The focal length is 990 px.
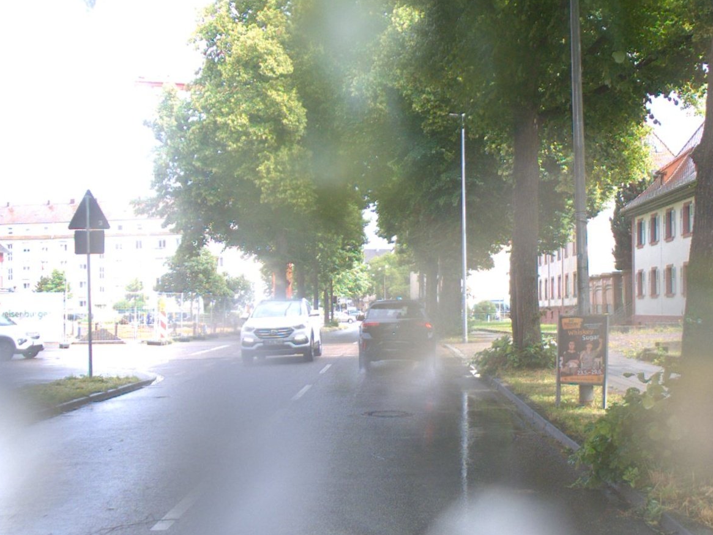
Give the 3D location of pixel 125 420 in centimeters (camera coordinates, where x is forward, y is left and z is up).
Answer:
(1343, 309, -196)

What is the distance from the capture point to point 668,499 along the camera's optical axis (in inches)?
273

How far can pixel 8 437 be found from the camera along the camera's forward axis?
12.6m

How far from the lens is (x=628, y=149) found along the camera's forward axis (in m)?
24.5

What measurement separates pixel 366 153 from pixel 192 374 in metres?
32.2

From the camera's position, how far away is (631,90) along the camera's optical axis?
17.9 metres

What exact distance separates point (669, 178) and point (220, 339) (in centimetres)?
2754

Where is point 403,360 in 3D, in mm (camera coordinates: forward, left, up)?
(21483, -1016, -1933)

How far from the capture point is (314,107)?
152 ft

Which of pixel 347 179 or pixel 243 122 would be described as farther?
pixel 347 179

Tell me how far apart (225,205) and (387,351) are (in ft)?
92.6

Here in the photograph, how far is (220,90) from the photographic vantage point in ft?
151

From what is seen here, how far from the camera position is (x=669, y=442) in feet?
25.0

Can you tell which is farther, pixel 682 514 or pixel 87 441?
pixel 87 441

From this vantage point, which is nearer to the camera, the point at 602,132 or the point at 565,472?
the point at 565,472

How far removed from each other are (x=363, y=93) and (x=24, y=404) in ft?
92.7

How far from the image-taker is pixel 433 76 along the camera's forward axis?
69.2ft

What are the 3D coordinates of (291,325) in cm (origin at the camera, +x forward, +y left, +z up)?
(2657, 174, -149)

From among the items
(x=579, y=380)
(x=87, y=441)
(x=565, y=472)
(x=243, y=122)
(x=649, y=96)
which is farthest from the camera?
(x=243, y=122)

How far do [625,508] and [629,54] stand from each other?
12.9 feet

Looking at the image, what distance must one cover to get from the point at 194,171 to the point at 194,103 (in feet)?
9.68

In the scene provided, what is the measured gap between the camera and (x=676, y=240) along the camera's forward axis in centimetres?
5162

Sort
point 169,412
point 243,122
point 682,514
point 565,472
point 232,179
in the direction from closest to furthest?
point 682,514 → point 565,472 → point 169,412 → point 243,122 → point 232,179
